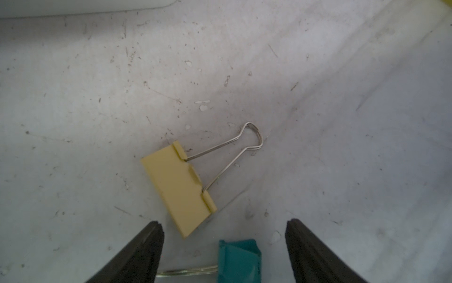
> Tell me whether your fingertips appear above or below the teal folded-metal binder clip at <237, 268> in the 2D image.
The fingertips appear above the teal folded-metal binder clip at <237, 268> in the 2D image.
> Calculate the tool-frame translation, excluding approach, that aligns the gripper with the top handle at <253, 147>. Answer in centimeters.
The sideways and vertical offset from the gripper's axis to the top handle at <253, 147> is 2.2 cm to the right and 2.9 cm up.
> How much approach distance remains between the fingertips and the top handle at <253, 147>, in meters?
The top handle at <253, 147> lies ahead of the gripper tips, along the gripper axis, by 0.041 m.
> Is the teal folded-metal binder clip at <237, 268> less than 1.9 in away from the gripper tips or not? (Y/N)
Y
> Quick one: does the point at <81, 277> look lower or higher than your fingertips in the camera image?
The point at <81, 277> is lower in the camera image.
